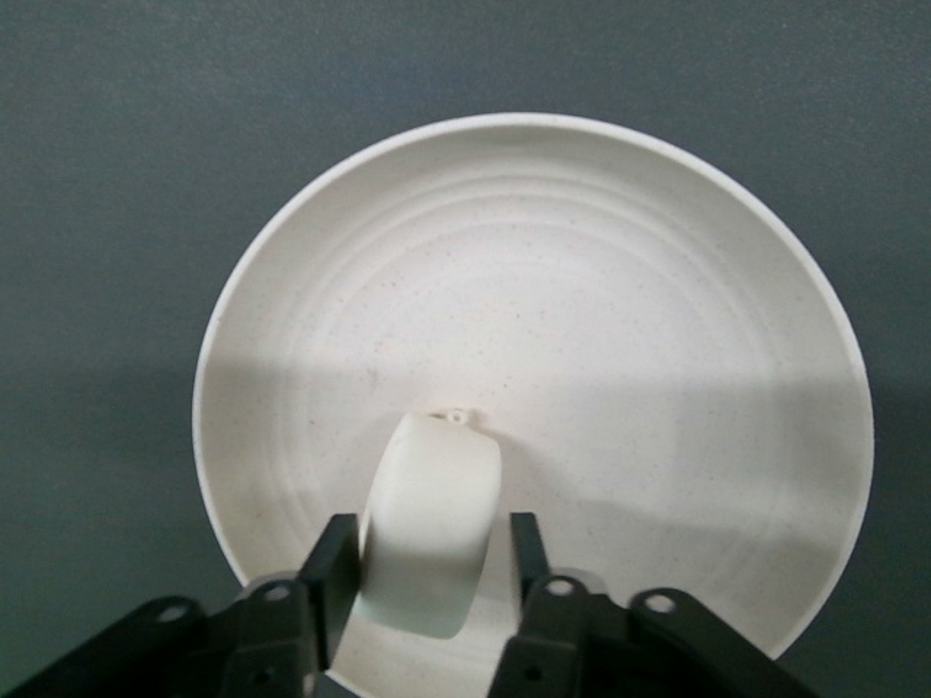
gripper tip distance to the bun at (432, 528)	2 cm
